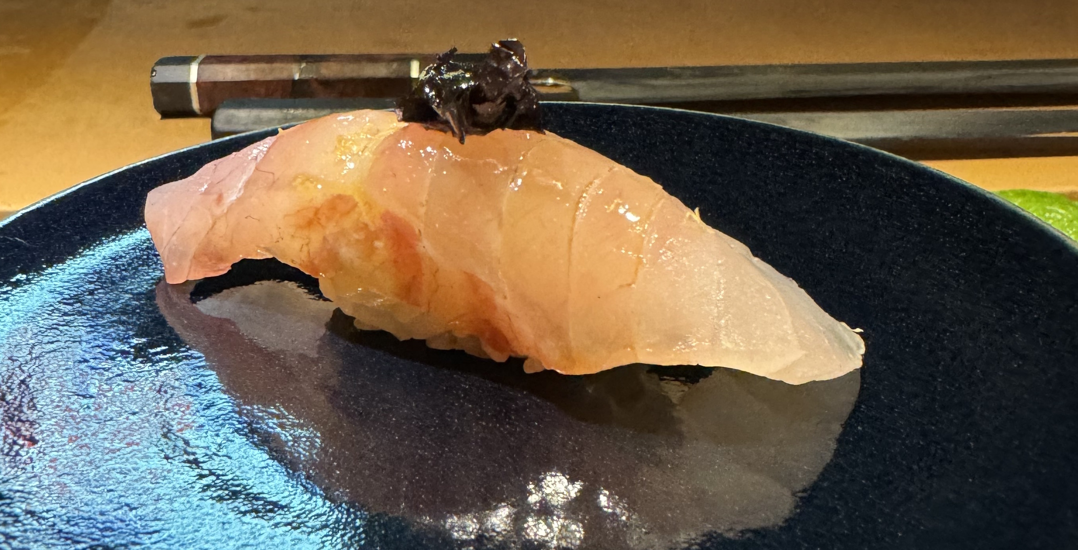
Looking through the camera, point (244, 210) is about 0.125m away.
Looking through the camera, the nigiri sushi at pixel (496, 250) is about 0.113m away.
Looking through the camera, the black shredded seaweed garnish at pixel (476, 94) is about 0.110m away.
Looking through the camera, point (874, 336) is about 0.116m away.
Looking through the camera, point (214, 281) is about 0.131m away.
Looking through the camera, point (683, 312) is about 0.108m away.
